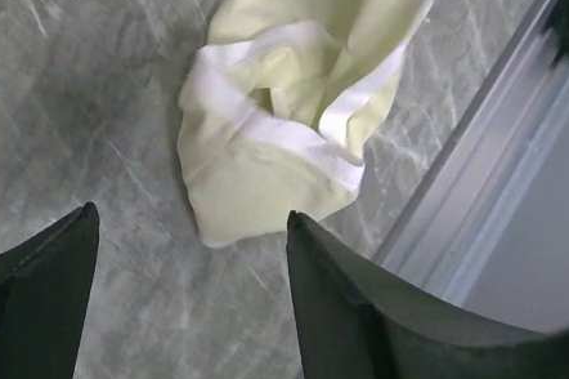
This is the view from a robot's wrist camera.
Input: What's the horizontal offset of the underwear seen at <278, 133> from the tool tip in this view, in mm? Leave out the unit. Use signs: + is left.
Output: -36
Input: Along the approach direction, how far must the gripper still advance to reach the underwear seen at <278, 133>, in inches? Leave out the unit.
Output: 3.0
